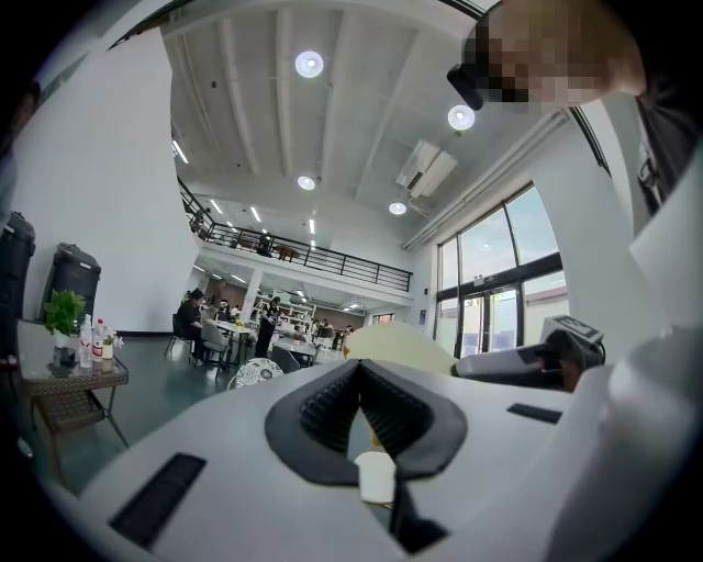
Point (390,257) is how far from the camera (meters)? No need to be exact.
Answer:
6.1 metres
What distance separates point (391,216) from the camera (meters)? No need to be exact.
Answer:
6.1 metres
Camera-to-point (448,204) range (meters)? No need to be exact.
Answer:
4.0 metres
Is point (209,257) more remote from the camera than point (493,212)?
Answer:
yes
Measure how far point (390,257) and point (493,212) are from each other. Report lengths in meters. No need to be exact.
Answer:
3.6 metres
